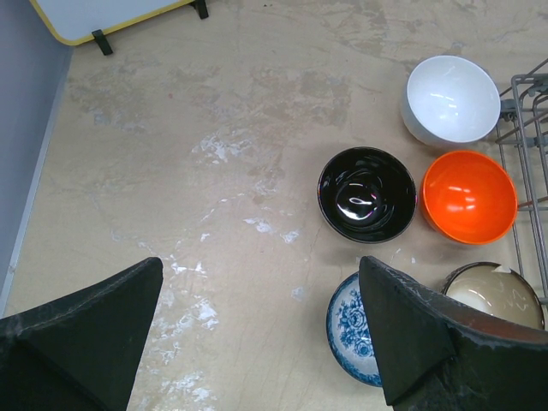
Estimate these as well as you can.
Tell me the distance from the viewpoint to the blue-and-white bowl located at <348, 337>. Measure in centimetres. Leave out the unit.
37.3
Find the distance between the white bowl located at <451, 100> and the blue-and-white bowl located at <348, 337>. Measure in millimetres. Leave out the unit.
330
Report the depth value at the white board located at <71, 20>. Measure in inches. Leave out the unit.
16.5
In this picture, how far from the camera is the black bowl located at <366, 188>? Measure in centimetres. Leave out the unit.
40.9
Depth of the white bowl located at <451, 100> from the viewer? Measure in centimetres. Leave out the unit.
43.5
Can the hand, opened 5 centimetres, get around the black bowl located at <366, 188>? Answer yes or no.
No.
